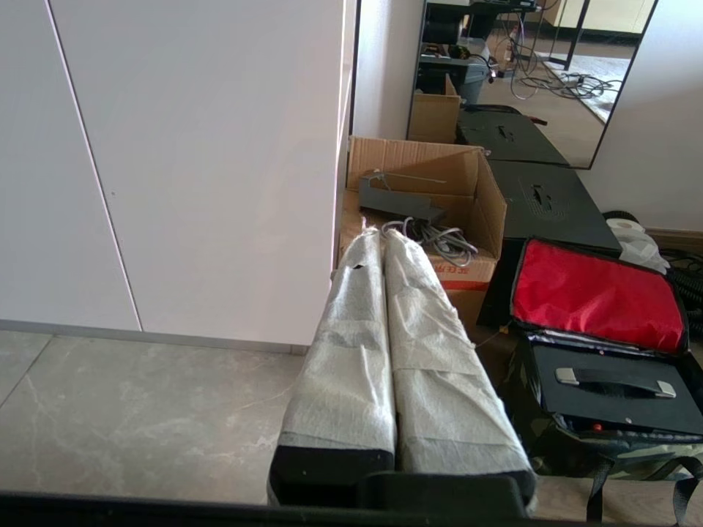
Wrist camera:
camouflage bag (x, y):
625,448
the case at 621,401 z-depth (cm):
77.7
the spot at pixel 668,396 camera depth (cm):
78.8
estimated 3D distance, the spot at pixel 641,21 to the spot at pixel 594,34 (cm):
9.5
